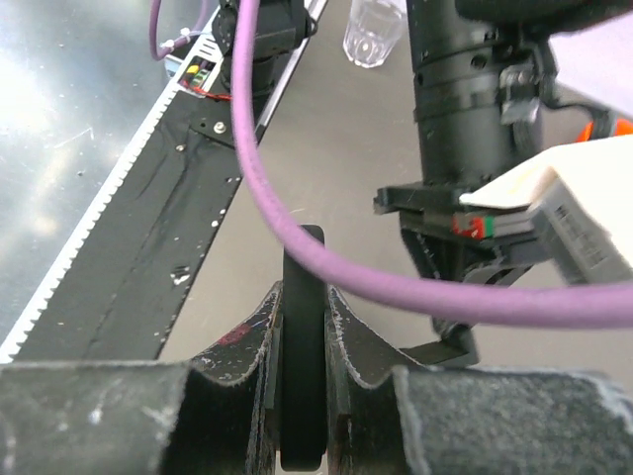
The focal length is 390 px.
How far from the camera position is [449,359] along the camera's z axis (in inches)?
9.06

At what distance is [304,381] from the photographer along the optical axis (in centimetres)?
10.4

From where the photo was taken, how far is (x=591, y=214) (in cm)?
10.1

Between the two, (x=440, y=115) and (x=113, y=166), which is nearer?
(x=440, y=115)

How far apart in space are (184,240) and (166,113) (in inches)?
6.35

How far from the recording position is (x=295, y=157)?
1.578 ft

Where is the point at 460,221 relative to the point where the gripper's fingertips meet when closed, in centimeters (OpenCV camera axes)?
(6.1, -2.8, 0.6)

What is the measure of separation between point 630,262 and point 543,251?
0.060 meters

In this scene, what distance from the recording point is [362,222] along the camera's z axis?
1.547 feet

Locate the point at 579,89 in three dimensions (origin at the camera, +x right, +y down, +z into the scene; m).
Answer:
(0.439, -0.252, 0.639)

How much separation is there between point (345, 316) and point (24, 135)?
462 mm

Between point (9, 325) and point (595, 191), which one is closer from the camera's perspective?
point (595, 191)

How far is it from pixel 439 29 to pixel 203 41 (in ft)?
1.418

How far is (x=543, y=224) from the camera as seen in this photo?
11.9 centimetres

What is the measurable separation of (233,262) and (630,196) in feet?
1.205

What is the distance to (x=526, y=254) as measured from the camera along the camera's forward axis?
154mm

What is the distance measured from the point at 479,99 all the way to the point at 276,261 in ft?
0.997

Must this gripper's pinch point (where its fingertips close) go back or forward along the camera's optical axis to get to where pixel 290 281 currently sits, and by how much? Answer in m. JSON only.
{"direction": "back", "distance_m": 0.037}

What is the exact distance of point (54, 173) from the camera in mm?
406

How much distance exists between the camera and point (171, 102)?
0.463 meters

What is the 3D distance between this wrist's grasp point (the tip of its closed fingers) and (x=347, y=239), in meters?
0.314

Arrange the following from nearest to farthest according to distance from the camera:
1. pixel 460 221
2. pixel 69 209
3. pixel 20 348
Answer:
pixel 460 221
pixel 20 348
pixel 69 209

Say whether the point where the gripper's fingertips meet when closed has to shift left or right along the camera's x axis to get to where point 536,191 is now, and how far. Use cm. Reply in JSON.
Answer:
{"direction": "right", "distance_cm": 7.1}

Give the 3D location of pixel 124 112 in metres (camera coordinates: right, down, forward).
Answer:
(-0.223, -0.149, 0.446)

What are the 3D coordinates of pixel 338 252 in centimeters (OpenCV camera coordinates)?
(2.6, 1.4, 45.1)

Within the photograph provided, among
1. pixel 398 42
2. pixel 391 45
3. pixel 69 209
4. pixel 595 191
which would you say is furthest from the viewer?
pixel 398 42

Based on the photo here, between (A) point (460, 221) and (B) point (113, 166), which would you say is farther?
(B) point (113, 166)
